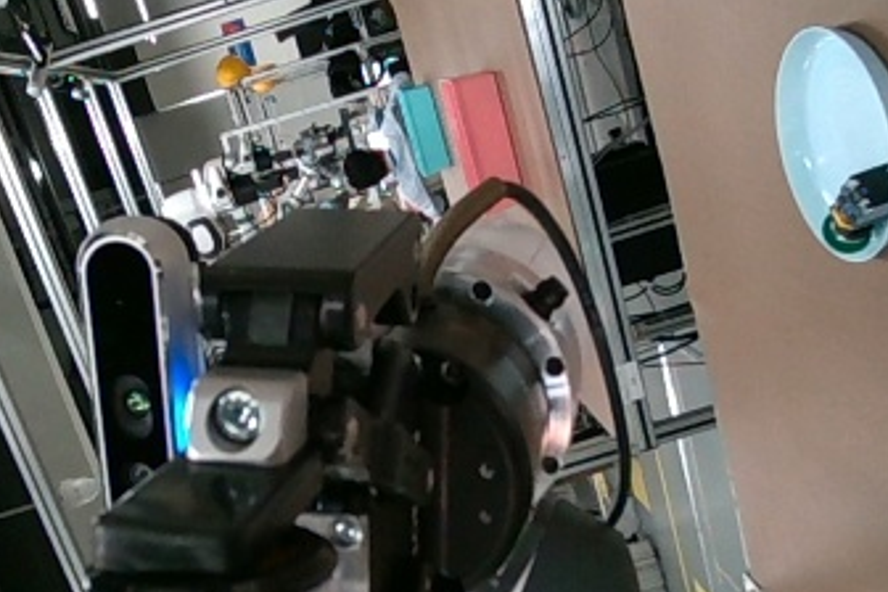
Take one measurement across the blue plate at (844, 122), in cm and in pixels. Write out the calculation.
Physical size ≈ 17.4 cm
Opposite edges: (827, 30), (865, 259)
Size in pixels = √((865 − 827)² + (259 − 30)²) = 232 px
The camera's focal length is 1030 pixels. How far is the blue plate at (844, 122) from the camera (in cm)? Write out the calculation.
Depth = focal length × physical size / size in pixels = 1030 × 17.4 / 232 = 77.2 cm
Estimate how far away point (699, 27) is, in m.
1.043
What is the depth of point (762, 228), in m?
1.035
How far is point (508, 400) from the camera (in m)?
0.297
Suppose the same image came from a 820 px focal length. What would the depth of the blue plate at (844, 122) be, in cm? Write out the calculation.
Depth = focal length × physical size / size in pixels = 820 × 17.4 / 232 = 61.5 cm
